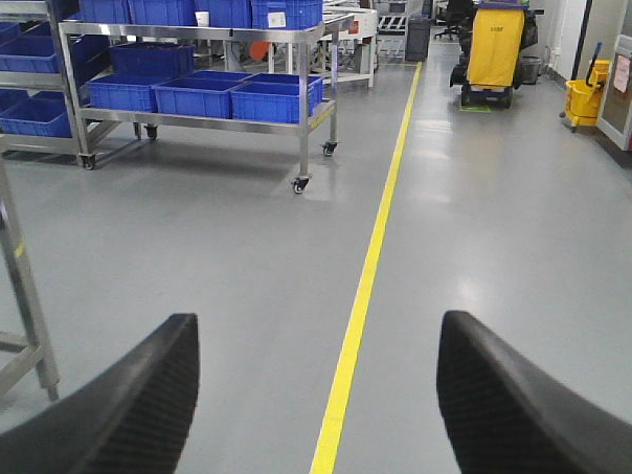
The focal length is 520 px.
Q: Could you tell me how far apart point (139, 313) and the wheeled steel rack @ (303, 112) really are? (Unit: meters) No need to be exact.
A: ~1.44 m
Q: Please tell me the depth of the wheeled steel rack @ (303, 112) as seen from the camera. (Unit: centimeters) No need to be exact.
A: 283 cm.
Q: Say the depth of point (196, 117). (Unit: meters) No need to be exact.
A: I'd estimate 2.99 m.
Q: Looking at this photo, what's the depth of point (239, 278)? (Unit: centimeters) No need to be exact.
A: I'd say 216 cm.
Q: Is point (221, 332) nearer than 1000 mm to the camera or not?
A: no
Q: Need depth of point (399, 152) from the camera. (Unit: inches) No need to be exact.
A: I'd estimate 146 in.
